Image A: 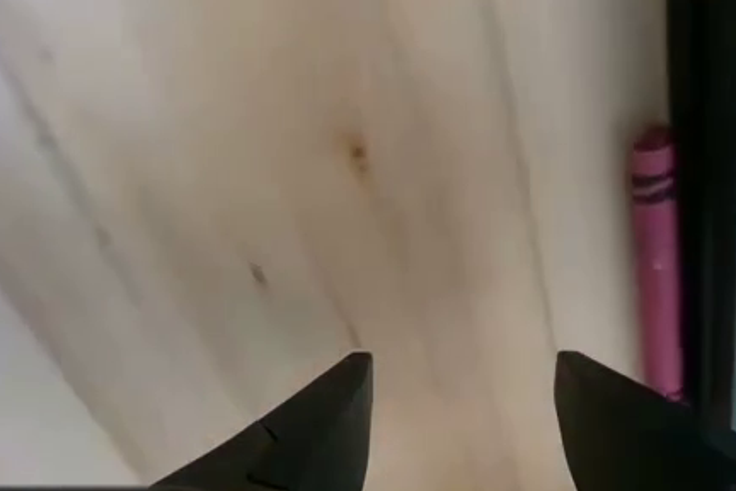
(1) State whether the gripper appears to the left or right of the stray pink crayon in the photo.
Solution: Left.
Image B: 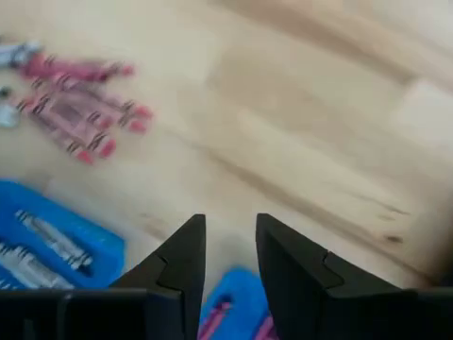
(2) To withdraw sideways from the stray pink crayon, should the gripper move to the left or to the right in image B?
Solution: Right.
